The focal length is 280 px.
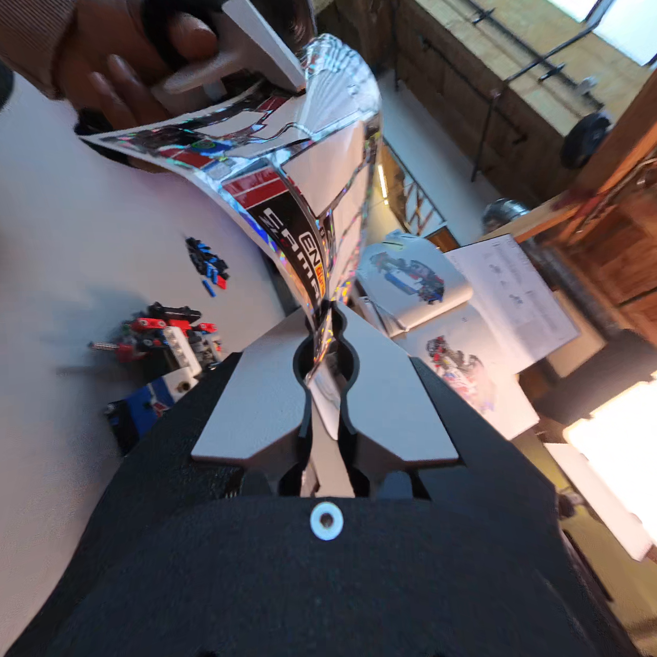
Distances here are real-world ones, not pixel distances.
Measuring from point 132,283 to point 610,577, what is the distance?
459.2 cm

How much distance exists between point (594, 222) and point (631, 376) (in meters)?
3.667

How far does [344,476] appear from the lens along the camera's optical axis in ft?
1.476

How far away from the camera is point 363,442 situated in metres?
0.069

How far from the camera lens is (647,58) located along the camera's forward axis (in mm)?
2586

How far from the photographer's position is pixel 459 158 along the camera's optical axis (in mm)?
4260

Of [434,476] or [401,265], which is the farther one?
[401,265]

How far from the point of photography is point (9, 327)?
14.5cm

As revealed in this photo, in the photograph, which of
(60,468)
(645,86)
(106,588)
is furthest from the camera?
(645,86)

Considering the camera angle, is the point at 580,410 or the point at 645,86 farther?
the point at 645,86

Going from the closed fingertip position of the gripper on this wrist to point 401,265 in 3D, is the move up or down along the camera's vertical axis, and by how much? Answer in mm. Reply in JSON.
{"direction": "up", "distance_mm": 112}

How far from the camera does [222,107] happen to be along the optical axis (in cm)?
12.3

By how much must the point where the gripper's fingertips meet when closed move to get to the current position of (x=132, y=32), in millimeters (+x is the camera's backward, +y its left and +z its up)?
(0, 109, 150)

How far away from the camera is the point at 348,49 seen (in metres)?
0.150

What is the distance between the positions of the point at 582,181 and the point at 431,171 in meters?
2.411

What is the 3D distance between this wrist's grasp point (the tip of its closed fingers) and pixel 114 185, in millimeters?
286

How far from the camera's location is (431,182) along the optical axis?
14.127 ft

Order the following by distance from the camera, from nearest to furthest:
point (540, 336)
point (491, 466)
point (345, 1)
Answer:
1. point (491, 466)
2. point (540, 336)
3. point (345, 1)

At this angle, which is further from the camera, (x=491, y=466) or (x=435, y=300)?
(x=435, y=300)

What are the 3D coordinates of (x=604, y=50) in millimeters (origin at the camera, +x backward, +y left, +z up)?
(-2686, -2686, 2712)

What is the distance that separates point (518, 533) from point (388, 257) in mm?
560

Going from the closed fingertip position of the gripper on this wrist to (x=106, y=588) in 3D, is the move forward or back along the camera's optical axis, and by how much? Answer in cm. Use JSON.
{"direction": "back", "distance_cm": 11.1}

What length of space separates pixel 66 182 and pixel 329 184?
249 mm

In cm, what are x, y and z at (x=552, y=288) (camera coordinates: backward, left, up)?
(-337.0, -273.4, 48.7)

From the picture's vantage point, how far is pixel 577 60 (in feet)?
8.957

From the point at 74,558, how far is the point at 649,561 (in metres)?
4.668

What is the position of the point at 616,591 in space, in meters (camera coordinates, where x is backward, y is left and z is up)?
(-2.699, -2.820, -2.575)
